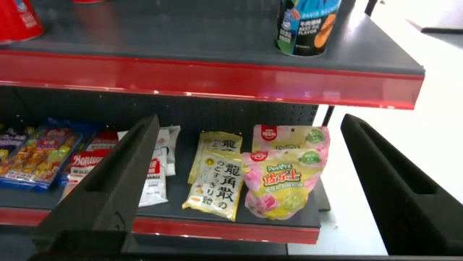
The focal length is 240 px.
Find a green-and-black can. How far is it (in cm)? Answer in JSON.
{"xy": [306, 15], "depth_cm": 24.1}
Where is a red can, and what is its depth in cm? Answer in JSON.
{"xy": [22, 28], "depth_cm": 27.6}
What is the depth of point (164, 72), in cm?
26.5
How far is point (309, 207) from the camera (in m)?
0.608
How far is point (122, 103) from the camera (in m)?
0.712
